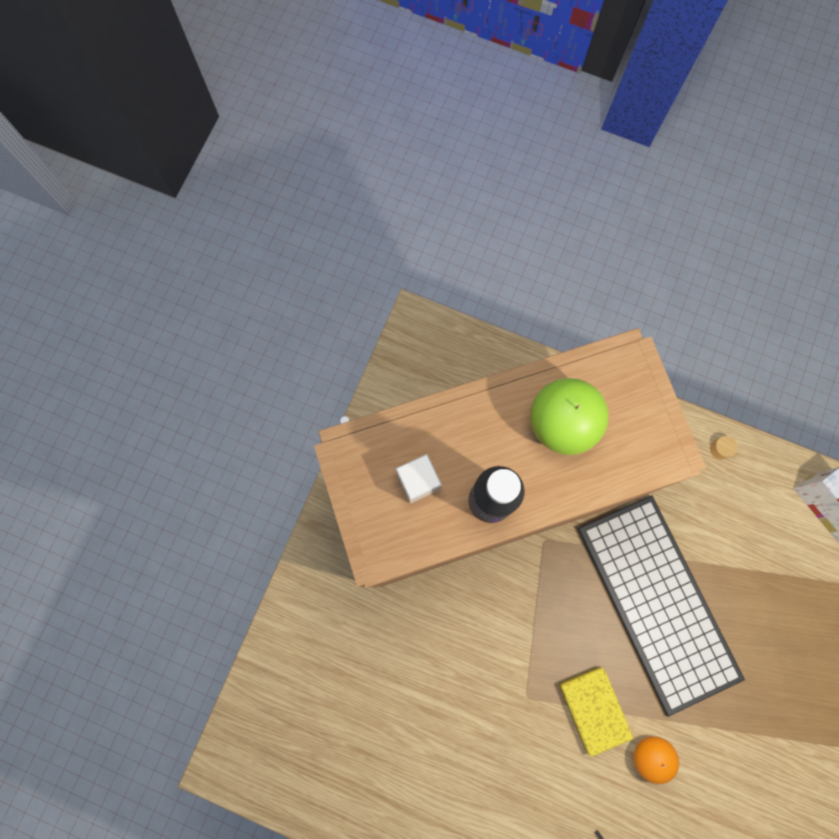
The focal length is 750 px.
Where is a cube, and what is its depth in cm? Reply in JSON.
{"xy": [419, 478], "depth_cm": 78.3}
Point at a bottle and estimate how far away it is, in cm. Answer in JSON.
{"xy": [496, 494], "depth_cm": 69.3}
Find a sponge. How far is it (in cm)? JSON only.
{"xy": [596, 711], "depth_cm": 109.6}
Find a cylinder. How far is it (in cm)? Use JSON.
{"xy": [723, 447], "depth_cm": 118.1}
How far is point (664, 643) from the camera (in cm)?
112.4
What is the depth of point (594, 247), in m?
2.085
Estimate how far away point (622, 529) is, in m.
1.160
